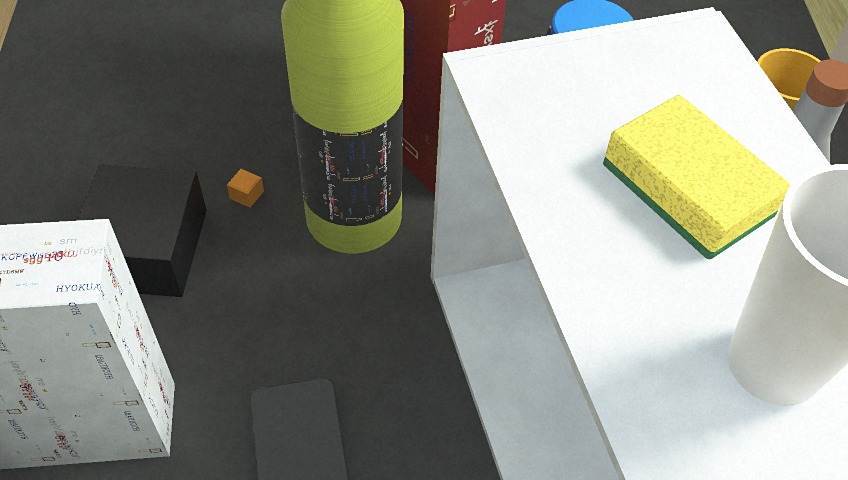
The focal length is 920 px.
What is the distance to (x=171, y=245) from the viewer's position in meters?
0.754

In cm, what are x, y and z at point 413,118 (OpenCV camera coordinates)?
(-0.9, -10.8, 82.0)

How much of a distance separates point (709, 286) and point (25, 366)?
41.6 centimetres

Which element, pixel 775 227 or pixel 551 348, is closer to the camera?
pixel 775 227

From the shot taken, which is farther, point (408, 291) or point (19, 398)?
point (408, 291)

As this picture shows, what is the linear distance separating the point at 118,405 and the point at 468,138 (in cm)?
30.7

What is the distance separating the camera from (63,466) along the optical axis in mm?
697

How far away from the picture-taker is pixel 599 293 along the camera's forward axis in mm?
495

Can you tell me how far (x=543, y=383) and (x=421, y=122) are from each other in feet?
0.819

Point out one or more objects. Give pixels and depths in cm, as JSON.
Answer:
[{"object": "cube", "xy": [245, 188], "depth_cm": 83.5}, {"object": "cup", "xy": [798, 296], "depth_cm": 38.6}]

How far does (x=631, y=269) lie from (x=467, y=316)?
28.7cm

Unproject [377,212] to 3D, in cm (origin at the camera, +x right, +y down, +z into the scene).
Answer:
(-4.0, -2.3, 78.7)

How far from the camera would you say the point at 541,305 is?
78.5 centimetres

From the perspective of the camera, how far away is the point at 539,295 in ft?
2.597

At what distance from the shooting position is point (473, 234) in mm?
763

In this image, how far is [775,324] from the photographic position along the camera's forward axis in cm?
41.0

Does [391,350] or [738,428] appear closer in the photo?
[738,428]

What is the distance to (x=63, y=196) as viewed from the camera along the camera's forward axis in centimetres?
85.3
